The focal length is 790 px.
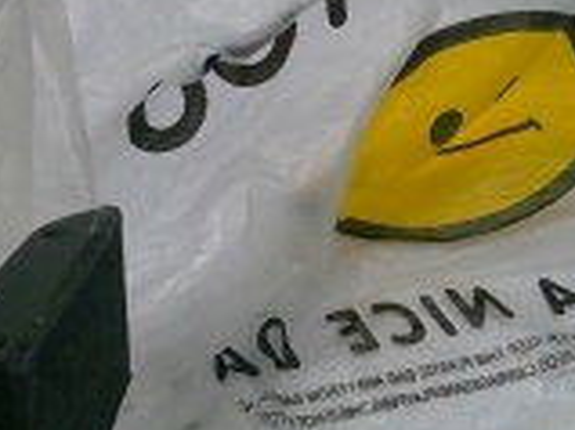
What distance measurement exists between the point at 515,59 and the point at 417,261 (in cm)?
6.6

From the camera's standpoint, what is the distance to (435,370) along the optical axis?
21.0cm

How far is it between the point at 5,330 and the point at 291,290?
0.512 ft

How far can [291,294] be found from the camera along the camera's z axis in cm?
22.4

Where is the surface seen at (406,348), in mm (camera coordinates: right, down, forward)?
(32, 36, 214)

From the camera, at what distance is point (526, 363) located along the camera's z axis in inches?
8.34

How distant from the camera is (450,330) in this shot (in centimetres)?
21.8

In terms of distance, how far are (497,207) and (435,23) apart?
64 mm

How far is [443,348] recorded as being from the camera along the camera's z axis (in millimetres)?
214

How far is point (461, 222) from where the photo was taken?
0.790 ft

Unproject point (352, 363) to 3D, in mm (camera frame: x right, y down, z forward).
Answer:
(17, 40, 210)

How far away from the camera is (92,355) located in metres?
0.09

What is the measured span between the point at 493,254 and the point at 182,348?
0.322 feet

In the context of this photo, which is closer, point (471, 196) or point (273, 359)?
point (273, 359)

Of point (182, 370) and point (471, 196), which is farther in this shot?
point (471, 196)

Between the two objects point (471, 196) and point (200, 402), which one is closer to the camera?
point (200, 402)

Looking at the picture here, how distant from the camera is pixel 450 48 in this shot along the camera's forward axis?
21.8 centimetres

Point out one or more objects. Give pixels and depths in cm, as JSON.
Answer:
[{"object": "bag", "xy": [453, 124], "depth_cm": 23.3}]
